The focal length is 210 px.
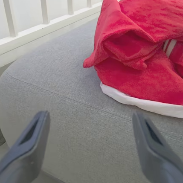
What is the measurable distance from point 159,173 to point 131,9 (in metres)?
0.31

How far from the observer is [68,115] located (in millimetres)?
370

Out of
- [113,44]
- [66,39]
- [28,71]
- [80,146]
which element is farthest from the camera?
[66,39]

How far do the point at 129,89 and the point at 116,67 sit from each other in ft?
0.14

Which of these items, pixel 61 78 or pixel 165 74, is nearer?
pixel 165 74

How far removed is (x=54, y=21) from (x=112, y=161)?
81.8 cm

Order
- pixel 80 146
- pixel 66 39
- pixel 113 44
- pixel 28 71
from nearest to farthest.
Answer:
pixel 113 44 → pixel 80 146 → pixel 28 71 → pixel 66 39

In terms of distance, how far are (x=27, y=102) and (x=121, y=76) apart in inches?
7.72

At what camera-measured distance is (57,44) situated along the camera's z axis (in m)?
0.51

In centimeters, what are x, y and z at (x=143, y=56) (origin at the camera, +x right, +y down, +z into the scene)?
(7.6, -5.2, 31.4)

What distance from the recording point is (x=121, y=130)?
1.089 feet

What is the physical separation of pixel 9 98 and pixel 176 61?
13.00 inches

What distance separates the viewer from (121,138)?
1.088 ft

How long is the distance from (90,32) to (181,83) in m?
0.32

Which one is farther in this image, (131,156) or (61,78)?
(61,78)

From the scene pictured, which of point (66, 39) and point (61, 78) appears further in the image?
point (66, 39)

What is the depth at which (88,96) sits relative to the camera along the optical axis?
366 millimetres

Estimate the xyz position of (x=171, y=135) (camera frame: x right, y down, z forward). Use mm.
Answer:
(119, 64, 307)

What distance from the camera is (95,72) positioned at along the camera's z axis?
40.3 cm

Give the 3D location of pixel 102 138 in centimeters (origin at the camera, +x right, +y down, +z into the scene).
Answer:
(1.8, 7.7, 34.4)

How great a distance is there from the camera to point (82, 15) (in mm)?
1162

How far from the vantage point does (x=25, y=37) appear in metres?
0.85

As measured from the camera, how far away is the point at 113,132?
33.6cm
